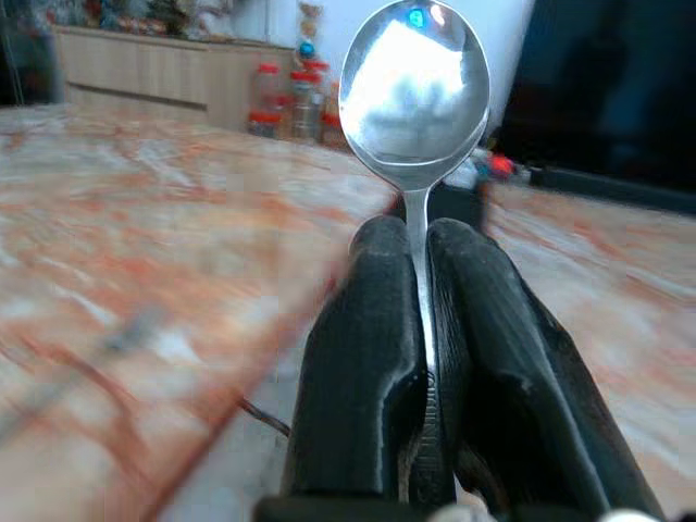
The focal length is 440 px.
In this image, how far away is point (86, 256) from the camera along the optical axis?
15.93 inches

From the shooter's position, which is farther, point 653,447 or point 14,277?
point 14,277

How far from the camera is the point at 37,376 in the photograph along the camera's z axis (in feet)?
0.850

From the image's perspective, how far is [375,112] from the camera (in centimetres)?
11.9

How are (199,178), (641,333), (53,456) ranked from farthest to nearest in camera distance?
(199,178) > (641,333) > (53,456)

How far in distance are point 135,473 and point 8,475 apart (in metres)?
0.055

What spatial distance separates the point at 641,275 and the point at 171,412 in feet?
1.690

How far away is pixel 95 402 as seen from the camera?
0.814 ft

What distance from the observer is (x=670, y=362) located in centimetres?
35.4

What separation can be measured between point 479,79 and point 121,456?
23.7 cm

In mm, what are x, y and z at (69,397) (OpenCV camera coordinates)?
(-161, 82, 249)

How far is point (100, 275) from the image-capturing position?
0.376 metres

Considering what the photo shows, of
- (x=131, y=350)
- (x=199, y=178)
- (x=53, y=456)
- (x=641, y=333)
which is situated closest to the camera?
(x=53, y=456)

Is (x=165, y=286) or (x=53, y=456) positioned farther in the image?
(x=165, y=286)

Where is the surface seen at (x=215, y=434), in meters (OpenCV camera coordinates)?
(-0.074, 0.100, 0.242)

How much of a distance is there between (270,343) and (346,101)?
23.4 cm

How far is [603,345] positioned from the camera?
14.17 inches

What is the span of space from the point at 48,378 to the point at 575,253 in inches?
21.37

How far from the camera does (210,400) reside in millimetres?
263

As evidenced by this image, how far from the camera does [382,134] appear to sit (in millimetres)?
118

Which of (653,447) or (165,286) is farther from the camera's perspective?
(165,286)

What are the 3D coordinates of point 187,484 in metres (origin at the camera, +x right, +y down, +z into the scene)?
(-0.079, 0.113, 0.213)

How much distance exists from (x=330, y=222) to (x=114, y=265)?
0.789 feet
